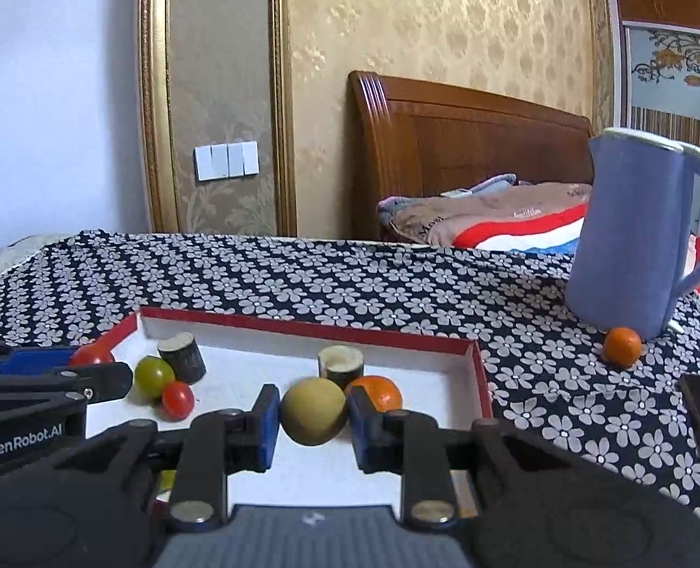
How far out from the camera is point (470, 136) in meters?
1.448

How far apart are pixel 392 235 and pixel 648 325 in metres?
0.865

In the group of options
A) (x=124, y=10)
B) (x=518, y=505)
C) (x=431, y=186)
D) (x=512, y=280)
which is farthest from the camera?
(x=431, y=186)

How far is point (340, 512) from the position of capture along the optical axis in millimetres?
57

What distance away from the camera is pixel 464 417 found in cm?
28.7

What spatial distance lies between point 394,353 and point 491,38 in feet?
5.645

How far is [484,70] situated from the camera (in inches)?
59.98

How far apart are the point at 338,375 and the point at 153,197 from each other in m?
0.857

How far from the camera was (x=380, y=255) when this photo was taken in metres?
0.592

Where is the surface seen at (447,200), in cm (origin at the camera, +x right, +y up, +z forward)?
(30.9, 26.4, 125.8)

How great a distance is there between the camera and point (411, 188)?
4.231 ft

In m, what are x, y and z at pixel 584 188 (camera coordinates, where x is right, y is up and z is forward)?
(1.127, 0.457, 1.693)

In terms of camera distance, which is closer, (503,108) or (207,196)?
(207,196)

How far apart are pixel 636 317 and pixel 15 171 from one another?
127.7 centimetres

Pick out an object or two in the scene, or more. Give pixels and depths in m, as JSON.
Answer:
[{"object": "blue jug", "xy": [639, 232], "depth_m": 0.376}, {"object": "round tan fruit", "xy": [314, 411], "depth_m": 0.128}, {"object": "green tomato", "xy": [154, 376], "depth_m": 0.287}, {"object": "small red tomato", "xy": [178, 400], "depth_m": 0.276}, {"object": "small orange", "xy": [623, 345], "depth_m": 0.343}]

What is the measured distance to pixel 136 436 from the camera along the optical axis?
77 mm

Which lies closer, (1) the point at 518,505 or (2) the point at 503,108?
(1) the point at 518,505

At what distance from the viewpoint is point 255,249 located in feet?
2.080
